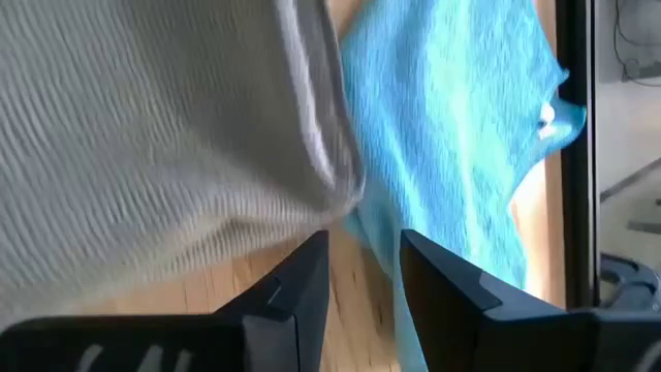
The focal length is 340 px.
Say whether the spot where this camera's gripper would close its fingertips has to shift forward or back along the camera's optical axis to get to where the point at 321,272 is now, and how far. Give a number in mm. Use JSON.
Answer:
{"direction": "back", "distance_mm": 28}

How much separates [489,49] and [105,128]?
0.668ft

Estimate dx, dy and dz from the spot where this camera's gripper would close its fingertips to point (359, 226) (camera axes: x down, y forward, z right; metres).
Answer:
(0.001, 0.057, 0.002)

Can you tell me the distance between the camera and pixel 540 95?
227mm

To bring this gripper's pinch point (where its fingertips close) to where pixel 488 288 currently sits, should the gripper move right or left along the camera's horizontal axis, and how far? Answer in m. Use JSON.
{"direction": "right", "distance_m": 0.020}

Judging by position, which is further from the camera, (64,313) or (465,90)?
(465,90)

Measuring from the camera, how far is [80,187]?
113 mm

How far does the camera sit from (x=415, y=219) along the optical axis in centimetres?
14.5

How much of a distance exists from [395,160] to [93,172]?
11.3cm

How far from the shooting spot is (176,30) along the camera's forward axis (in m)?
0.121

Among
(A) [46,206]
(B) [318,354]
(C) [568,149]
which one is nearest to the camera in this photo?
(B) [318,354]

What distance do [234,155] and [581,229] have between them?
1.075 feet

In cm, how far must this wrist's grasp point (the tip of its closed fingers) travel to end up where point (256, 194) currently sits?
5.6

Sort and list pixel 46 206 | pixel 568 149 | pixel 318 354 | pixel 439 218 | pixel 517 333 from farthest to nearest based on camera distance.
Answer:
pixel 568 149 → pixel 439 218 → pixel 46 206 → pixel 318 354 → pixel 517 333

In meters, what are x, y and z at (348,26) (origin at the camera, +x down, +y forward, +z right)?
(-0.077, 0.160, 0.006)

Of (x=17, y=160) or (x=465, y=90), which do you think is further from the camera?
(x=465, y=90)

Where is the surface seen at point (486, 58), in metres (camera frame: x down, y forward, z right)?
(-0.078, 0.202, 0.092)

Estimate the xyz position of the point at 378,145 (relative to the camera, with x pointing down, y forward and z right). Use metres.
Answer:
(-0.018, 0.143, 0.018)

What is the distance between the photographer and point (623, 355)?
0.036 metres

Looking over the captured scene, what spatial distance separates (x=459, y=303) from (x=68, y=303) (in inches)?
5.01

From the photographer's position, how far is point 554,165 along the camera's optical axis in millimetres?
276

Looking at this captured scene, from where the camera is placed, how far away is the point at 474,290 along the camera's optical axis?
6.6 centimetres

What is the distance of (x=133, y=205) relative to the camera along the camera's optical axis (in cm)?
12.1

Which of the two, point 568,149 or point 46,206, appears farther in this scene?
point 568,149

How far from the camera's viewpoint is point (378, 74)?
0.152 m

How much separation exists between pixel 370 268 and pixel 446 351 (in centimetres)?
11.4

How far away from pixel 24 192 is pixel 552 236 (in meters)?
0.345
